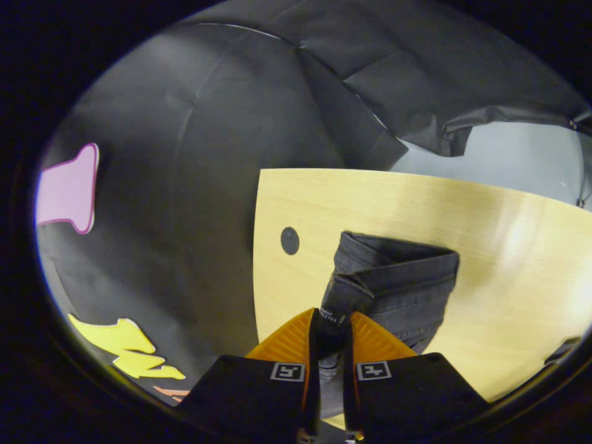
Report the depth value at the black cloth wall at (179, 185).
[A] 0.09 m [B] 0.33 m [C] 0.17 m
[B]
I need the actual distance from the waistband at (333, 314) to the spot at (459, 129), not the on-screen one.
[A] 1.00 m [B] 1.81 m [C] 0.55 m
[A]
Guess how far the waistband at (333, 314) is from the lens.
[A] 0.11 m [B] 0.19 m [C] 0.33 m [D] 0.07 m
[A]
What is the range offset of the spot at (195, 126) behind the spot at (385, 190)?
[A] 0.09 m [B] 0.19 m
[A]
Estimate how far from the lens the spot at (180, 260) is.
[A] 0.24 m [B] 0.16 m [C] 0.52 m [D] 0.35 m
[D]
